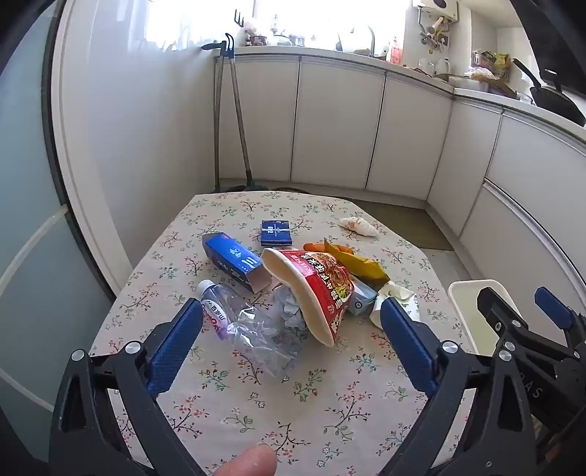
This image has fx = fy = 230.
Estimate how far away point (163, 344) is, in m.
0.07
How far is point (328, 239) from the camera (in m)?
0.47
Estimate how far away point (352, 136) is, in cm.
98.5
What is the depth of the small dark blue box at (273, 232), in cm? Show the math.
Actual span ≈ 5.6 cm
Endpoints: (260, 233), (290, 232)
Span in the image = sqrt((290 - 260)^2 + (233 - 232)^2) = 30 px
Depth = focal length * actual span / span in the image = 230 * 5.6 / 30 = 42.9 cm
